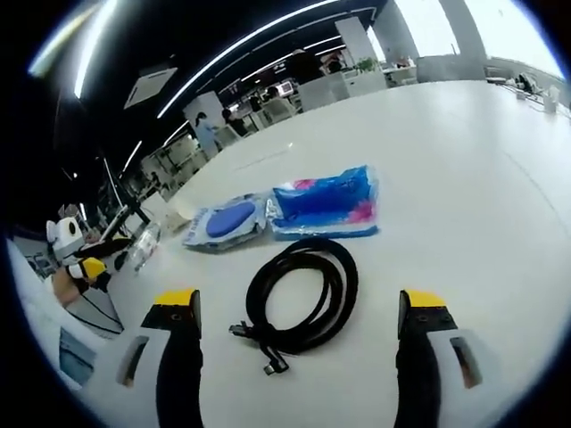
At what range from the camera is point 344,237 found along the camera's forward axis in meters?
0.187

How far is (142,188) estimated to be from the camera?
4006mm

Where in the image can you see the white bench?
[464, 160]

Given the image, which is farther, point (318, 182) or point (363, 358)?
point (318, 182)

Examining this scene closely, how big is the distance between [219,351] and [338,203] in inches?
8.13

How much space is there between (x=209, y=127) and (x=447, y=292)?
4.098 m

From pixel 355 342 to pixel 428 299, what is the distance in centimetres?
6.0

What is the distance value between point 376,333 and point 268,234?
17.8 centimetres

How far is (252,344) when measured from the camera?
0.428 ft

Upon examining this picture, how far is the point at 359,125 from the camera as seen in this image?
0.435 meters

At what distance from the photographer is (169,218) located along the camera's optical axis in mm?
387

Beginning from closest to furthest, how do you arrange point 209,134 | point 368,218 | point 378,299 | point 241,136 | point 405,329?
point 405,329 < point 378,299 < point 368,218 < point 241,136 < point 209,134

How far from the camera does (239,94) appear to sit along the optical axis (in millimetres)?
3138

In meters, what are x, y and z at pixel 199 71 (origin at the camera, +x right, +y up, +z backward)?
(-2.291, 3.211, -3.141)

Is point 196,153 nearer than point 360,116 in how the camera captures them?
No

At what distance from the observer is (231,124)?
9.364ft

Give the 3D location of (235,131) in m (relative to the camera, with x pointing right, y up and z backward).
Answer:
(-1.024, 1.292, -2.903)

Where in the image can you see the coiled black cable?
(302,301)

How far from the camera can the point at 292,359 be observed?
0.359ft
